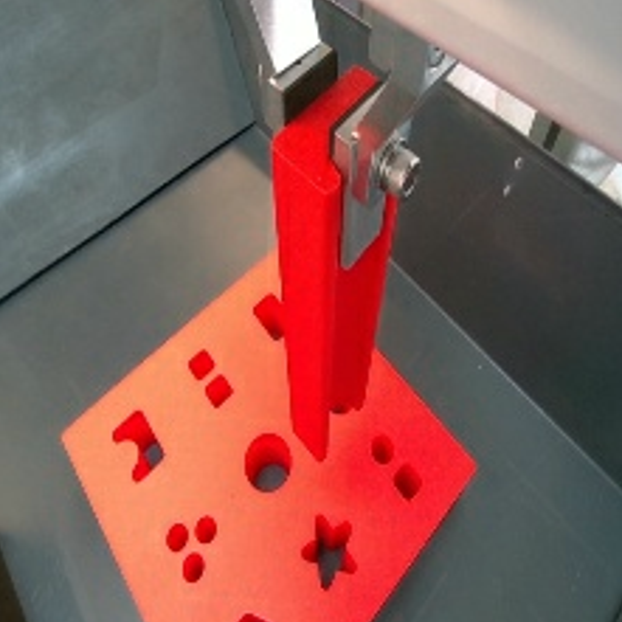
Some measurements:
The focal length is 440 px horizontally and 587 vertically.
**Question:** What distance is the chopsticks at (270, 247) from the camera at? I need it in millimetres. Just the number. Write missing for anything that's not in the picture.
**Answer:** missing

**Question:** What's the camera's distance to the flat red board at (375, 581)? I need it in millimetres. Just the number. Write missing for anything that's not in the picture.
**Answer:** 294

